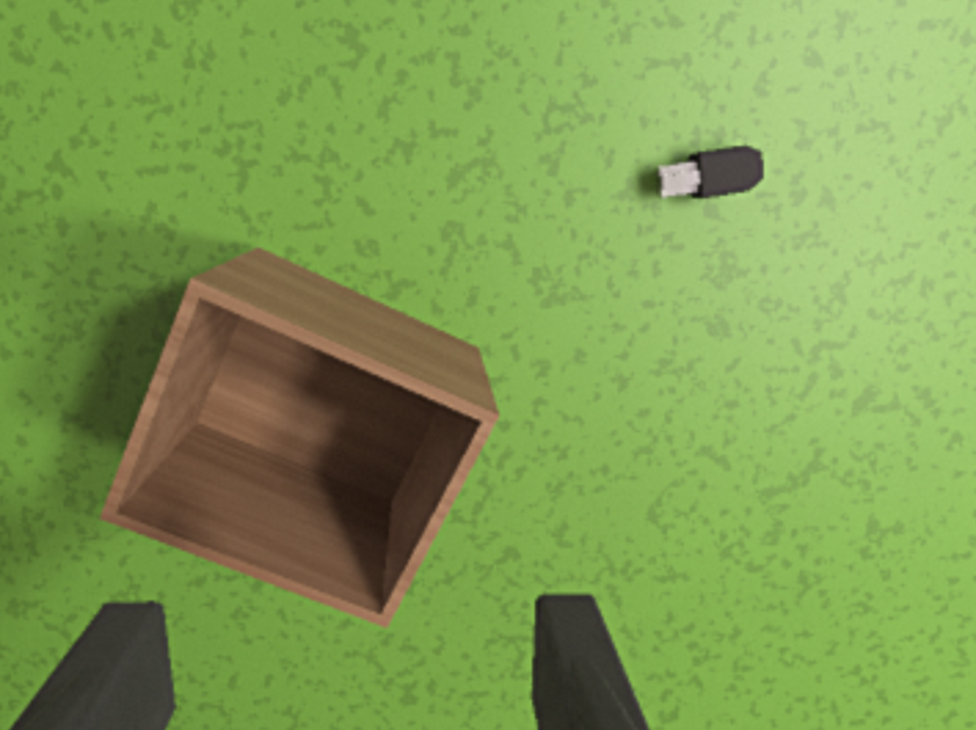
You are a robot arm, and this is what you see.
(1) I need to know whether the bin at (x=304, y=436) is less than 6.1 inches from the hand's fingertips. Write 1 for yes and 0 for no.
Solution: 0
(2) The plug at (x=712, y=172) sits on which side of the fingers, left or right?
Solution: right
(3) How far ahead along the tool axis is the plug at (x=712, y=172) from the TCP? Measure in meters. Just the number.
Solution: 0.184
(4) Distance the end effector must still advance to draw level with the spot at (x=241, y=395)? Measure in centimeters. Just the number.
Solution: 19.6
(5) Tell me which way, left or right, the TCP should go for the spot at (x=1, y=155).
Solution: left
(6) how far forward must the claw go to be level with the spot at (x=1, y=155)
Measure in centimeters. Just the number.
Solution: 19.8
